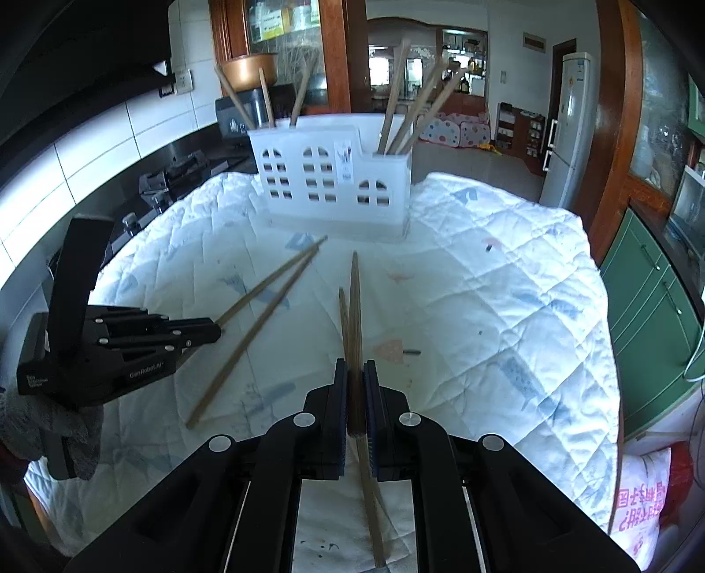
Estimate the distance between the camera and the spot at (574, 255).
27.1 centimetres
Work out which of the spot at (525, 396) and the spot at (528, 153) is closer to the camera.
the spot at (525, 396)
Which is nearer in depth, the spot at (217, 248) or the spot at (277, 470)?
the spot at (277, 470)
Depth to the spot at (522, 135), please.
279.9 centimetres
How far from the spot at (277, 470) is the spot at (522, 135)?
442.1 centimetres
